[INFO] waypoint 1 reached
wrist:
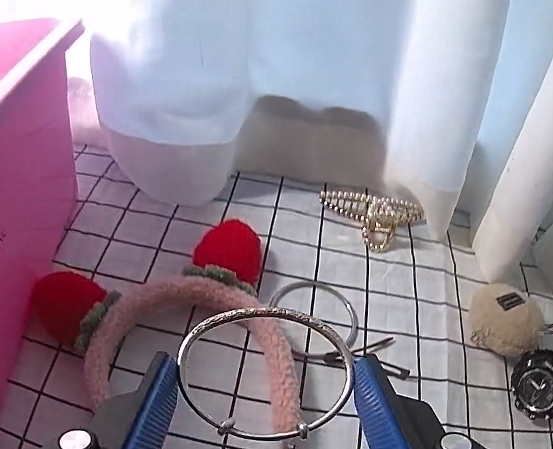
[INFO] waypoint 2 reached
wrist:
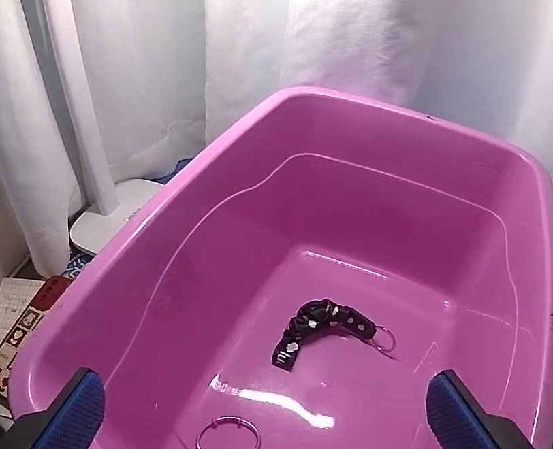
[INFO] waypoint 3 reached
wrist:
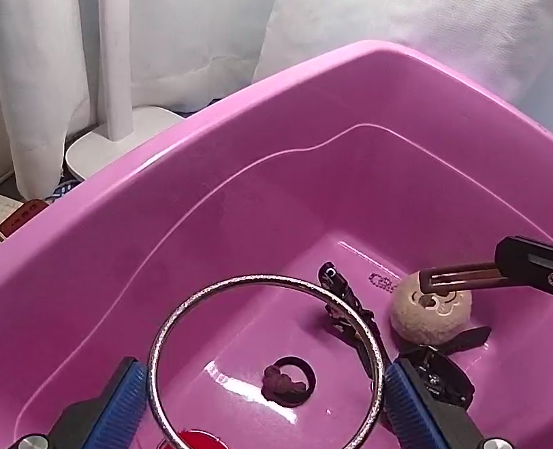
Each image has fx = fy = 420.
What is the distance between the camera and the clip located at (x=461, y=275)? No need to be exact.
20 centimeters
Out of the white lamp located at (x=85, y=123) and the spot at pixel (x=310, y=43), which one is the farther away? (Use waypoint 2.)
The white lamp located at (x=85, y=123)
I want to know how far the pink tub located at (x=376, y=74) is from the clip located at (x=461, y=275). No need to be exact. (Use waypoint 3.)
16 centimeters
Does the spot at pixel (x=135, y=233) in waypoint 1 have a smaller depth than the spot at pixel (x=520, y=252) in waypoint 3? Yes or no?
No
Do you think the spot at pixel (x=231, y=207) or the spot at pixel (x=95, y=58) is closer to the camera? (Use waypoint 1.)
The spot at pixel (x=95, y=58)
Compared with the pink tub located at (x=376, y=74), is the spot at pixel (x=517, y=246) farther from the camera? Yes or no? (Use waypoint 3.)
No
